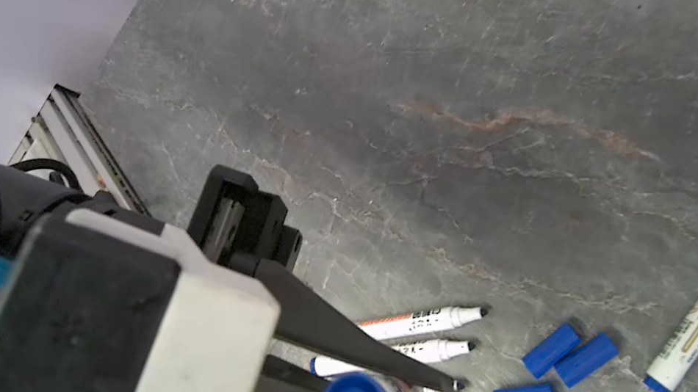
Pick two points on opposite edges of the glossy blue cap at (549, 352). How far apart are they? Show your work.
Actual size ≈ 3.5 cm
Opposite edges: (528, 370), (576, 330)
Size in the image = √((576 - 528)² + (370 - 330)²) = 62 px
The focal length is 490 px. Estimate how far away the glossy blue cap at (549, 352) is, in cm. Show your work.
Distance from the camera = focal length × actual size / size in the image = 490 × 3.5 / 62 = 27.7 cm
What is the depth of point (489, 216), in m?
0.339
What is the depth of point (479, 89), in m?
0.365
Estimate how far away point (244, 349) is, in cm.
9.2
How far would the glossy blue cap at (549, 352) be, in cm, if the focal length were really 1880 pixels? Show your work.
Distance from the camera = focal length × actual size / size in the image = 1880 × 3.5 / 62 = 106.1 cm
